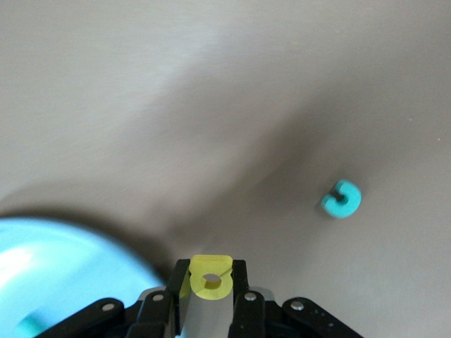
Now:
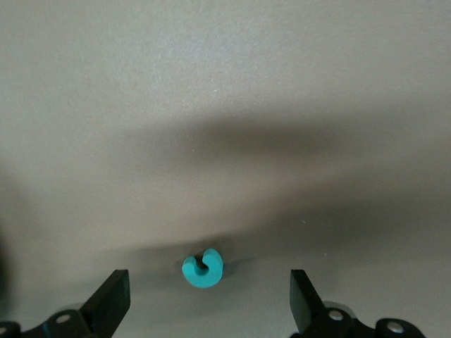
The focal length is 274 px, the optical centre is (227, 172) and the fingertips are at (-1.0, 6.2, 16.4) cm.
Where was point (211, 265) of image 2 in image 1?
[349, 192]
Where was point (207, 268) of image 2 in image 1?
[344, 198]
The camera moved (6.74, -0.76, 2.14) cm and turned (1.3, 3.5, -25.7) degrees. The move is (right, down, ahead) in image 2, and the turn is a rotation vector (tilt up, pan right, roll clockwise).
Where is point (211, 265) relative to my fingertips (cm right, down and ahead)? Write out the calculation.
Same point in image 1: (349, 192)
Lens distortion: small
Corrected for the turn = (349, 192) rotated by (-1.3, -3.5, 25.7) degrees = (309, 244)
Parallax in x = 309 - 211 = 98 px
Pixels from centre = 309 - 227 = 82 px
Depth = (focal length · move right - pixels from centre · move ahead) / parallax = (274 · 6.74 - 82 · 2.14) / 98 = (1846.76 - 175.48) / 98 = 1671.28 / 98 = 17.1 cm
Right of the camera = (x - centre x) · depth / focal length = (211 - 227) · 17.1 / 274 = -1.0 cm
Down from the camera = (y - centre y) · depth / focal length = (265 - 172) · 17.1 / 274 = 5.8 cm
Offset = (right, down, depth) - fingertips = (-1.0, 5.8, 17.1) - (-1.0, 6.2, 16.4) = (0.0, -0.4, 0.7) cm
Between the fingers? maybe
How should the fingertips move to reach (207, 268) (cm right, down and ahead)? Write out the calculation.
Same point in image 1: (344, 198)
Lens distortion: small
Corrected for the turn = (344, 198) rotated by (-1.3, -3.5, 25.7) degrees = (302, 247)
Parallax in x = 302 - 207 = 95 px
Pixels from centre = 302 - 227 = 75 px
Depth = (focal length · move right - pixels from centre · move ahead) / parallax = (274 · 6.74 - 75 · 2.14) / 95 = (1846.76 - 160.5) / 95 = 1686.26 / 95 = 17.8 cm
Right of the camera = (x - centre x) · depth / focal length = (207 - 227) · 17.8 / 274 = -1.3 cm
Down from the camera = (y - centre y) · depth / focal length = (268 - 172) · 17.8 / 274 = 6.2 cm
Offset = (right, down, depth) - fingertips = (-1.3, 6.2, 17.8) - (-1.0, 6.2, 16.4) = (-0.3, 0.0, 1.4) cm
Between the fingers? maybe
